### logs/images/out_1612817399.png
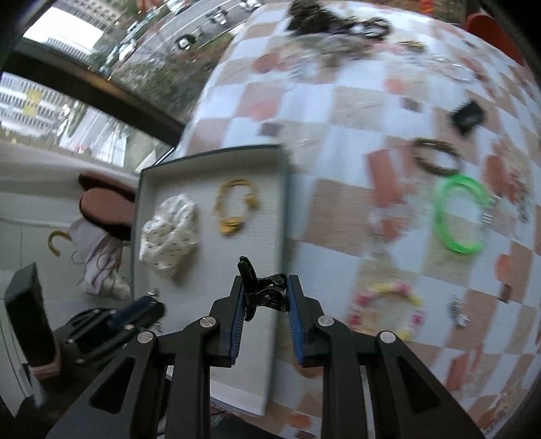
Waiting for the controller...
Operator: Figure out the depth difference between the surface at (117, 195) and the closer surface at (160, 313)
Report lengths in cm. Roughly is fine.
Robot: By about 27 centimetres.
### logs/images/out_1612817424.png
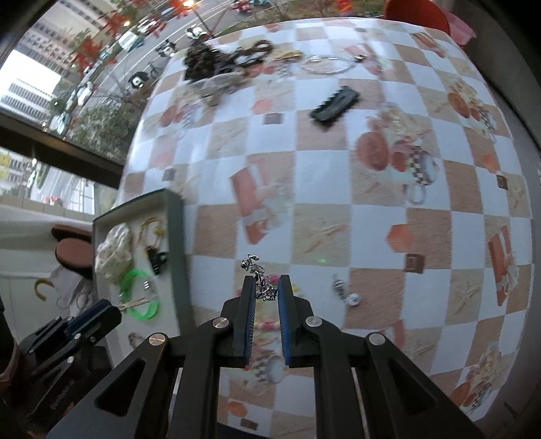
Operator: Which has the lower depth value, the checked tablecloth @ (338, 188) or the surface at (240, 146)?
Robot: The checked tablecloth @ (338, 188) is in front.
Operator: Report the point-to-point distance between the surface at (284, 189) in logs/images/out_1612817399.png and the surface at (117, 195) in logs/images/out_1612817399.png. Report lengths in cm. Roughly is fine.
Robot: 49 centimetres or so.
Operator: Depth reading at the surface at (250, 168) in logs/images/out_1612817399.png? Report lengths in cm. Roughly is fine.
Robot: 22 centimetres from the camera.
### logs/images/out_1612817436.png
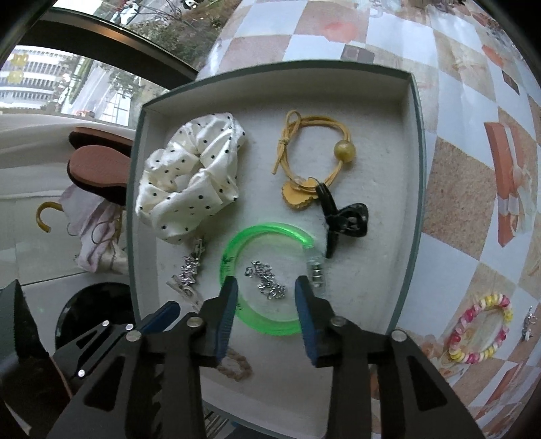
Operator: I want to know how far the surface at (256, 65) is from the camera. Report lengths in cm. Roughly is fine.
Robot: The surface at (256, 65) sits about 10 centimetres away.
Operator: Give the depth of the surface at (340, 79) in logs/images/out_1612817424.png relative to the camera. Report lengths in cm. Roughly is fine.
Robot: Somewhere near 23 centimetres.
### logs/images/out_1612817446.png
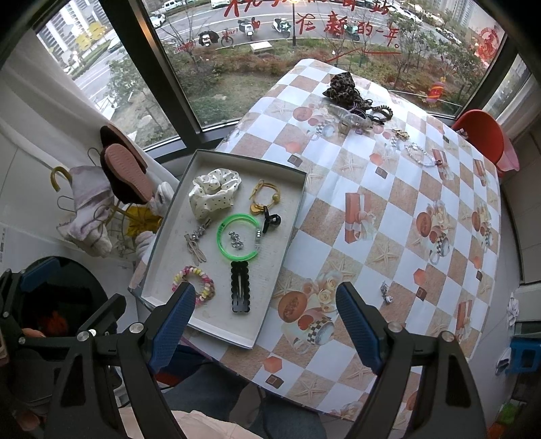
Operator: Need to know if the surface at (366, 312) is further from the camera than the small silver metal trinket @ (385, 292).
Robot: no
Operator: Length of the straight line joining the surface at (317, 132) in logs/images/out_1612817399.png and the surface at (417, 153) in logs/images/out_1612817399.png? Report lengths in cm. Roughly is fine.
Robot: Best guess: 11 centimetres.
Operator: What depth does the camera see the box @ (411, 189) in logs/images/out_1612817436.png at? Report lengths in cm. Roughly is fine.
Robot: That's 9 centimetres.
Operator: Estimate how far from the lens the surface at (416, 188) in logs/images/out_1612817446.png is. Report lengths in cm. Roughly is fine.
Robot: 34 centimetres.
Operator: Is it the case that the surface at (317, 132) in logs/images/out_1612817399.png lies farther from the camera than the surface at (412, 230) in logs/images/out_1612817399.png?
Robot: yes
